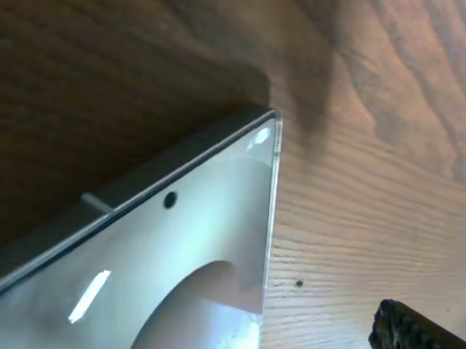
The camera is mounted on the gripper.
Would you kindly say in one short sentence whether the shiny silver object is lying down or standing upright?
It is lying down.
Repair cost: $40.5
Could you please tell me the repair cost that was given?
$40.5
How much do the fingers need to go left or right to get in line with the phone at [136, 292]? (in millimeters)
left by 17
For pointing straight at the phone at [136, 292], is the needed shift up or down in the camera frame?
up
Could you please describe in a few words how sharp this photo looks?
Somewhat soft and blurry
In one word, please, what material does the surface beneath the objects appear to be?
Wood
